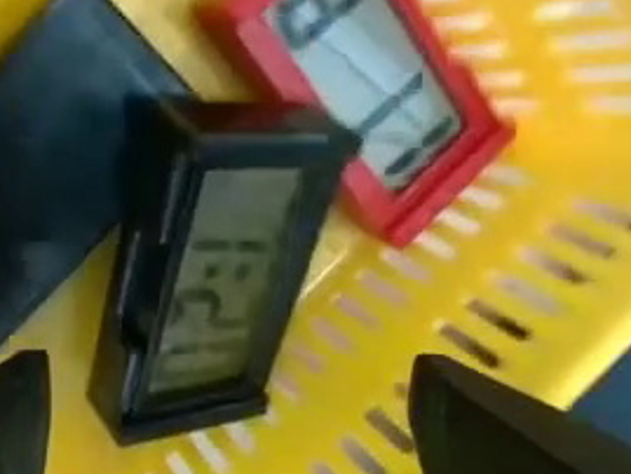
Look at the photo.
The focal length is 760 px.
Give a pixel on the yellow tray, and its distance along the optical axis in millimetres. x=535, y=320, 151 mm
what depth is the spot at pixel x=92, y=104 at
Measure in millimetres. 121
I need to know if the spot at pixel x=132, y=386 is closer than 300 mm to the camera. Reply YES or NO. YES
Need depth of the black digital clock located at x=207, y=263 from the camera. Measure in millimetres. 128
